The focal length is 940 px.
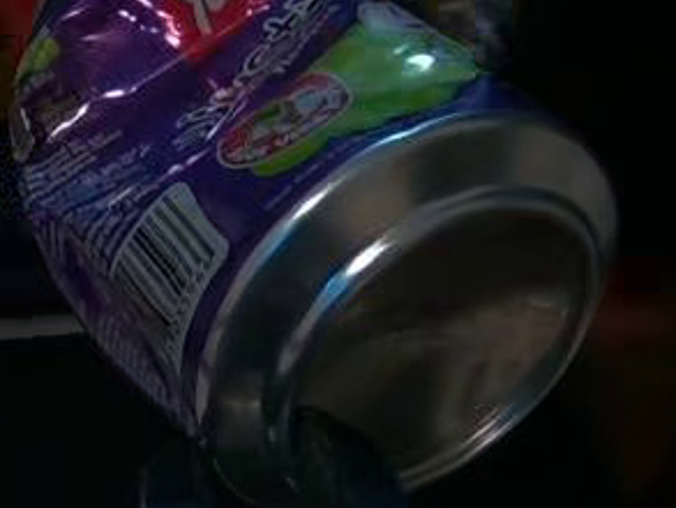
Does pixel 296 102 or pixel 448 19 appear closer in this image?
pixel 296 102

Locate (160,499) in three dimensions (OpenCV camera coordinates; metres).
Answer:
(-0.016, 0.022, 0.083)

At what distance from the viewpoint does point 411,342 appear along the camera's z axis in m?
0.121

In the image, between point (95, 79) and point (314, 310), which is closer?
point (314, 310)

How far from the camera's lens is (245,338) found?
0.104 metres

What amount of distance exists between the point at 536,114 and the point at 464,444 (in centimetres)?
5.1

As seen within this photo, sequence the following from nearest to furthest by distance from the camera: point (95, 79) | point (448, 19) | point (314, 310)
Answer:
point (314, 310) < point (95, 79) < point (448, 19)

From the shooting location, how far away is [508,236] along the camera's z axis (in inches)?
4.55

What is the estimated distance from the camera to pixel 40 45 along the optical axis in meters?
0.152

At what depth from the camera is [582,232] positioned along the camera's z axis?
0.400 ft

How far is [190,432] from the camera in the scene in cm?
11.6

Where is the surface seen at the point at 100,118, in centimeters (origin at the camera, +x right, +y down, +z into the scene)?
(-3.4, -2.0, 13.4)

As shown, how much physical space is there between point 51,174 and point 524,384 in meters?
0.075

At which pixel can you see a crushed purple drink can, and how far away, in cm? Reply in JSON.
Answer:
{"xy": [284, 192], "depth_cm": 10.4}

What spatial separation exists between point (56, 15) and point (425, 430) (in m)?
0.088

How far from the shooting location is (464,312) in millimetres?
124

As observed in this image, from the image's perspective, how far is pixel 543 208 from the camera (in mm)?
115
